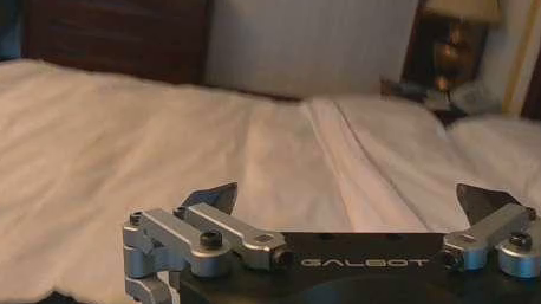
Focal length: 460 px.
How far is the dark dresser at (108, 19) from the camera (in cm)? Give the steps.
Actual size ≈ 114.7 cm
Endpoints: (21, 6), (209, 35)
Apparent size = √((209 - 21)² + (35 - 6)²) = 190 px
Distance = focal length · actual size / apparent size = 460 · 114.7 / 190 = 277.7 cm
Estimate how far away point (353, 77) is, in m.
3.820
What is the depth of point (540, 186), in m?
1.393
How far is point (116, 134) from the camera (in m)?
1.156
